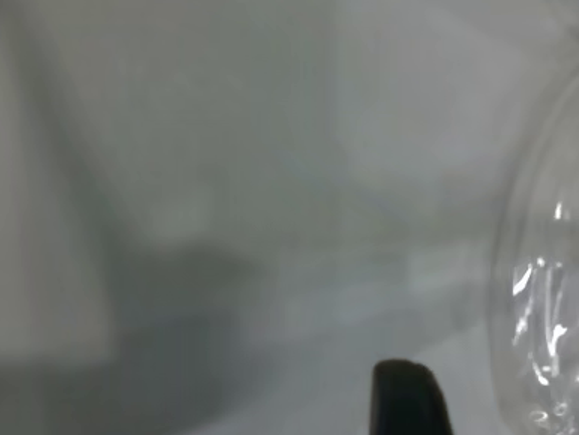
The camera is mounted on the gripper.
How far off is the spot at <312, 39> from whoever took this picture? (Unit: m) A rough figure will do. Approx. 0.13 meters.
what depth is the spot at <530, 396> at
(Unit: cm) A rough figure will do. Approx. 19 centimeters.
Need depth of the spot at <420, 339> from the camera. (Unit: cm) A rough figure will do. Approx. 16 centimeters.
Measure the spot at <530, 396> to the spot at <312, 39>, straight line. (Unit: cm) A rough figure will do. Approx. 10 centimeters.
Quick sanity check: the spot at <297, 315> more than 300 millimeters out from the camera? No.
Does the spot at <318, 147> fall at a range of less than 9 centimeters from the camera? No.
